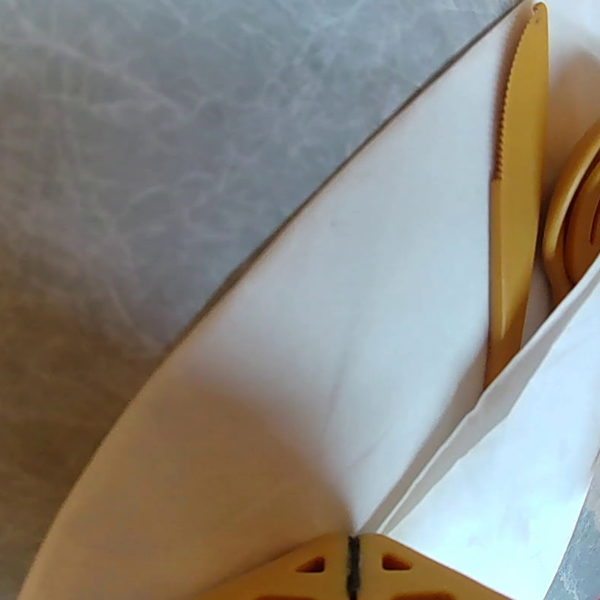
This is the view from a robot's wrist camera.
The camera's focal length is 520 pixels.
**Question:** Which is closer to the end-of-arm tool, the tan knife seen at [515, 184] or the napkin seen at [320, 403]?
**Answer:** the napkin

